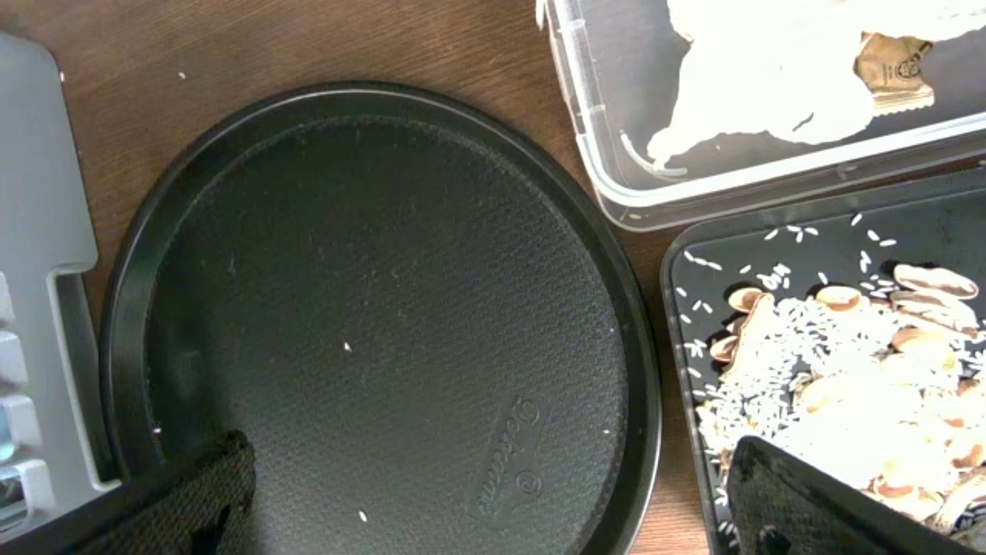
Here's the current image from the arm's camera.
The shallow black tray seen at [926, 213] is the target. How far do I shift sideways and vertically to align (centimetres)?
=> Right by 20.7 centimeters, then up by 0.1 centimeters.
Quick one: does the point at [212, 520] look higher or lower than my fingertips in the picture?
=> Lower.
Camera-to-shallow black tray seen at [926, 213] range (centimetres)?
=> ~23.5 centimeters.
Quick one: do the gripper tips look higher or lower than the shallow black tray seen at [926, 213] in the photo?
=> Lower.
